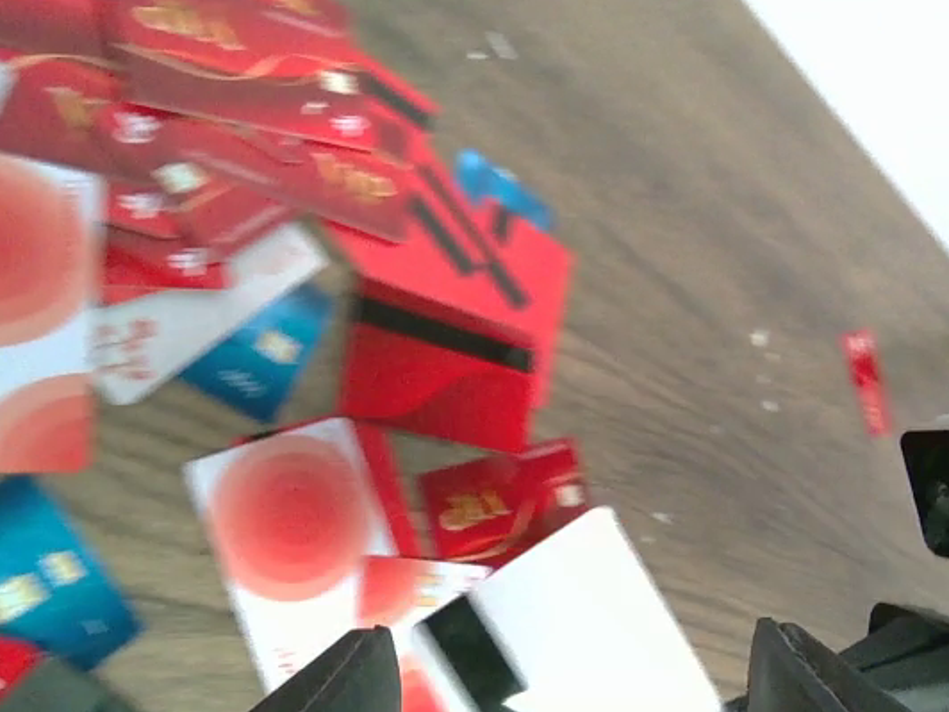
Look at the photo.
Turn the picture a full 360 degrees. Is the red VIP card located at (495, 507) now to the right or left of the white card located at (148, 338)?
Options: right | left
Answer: right
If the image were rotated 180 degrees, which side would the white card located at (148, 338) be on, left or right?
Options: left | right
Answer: right
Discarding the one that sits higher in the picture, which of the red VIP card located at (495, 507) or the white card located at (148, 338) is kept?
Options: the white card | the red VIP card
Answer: the red VIP card
